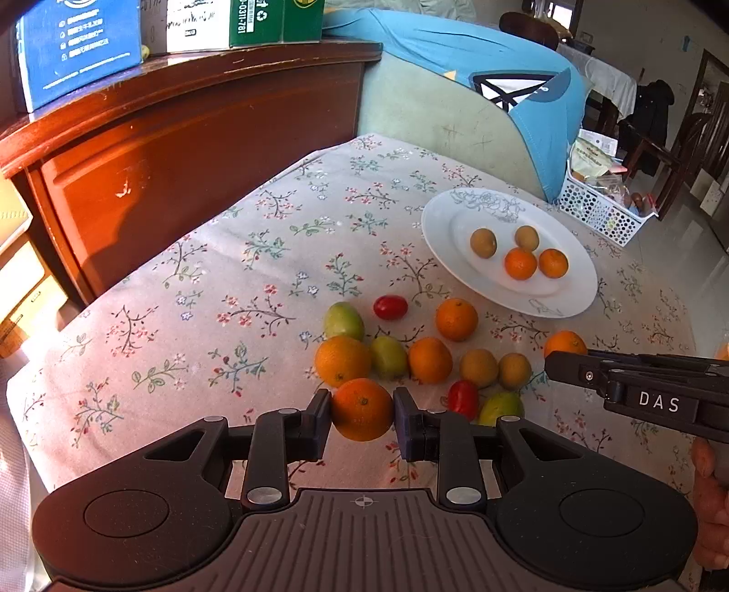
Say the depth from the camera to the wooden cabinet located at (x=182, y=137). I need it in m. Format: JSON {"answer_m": 0.247}
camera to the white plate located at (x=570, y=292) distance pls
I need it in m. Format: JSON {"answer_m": 0.296}
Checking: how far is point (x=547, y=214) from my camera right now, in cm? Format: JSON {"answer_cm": 37.5}
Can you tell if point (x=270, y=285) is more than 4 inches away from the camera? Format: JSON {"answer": true}
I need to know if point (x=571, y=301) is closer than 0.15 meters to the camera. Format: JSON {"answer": false}
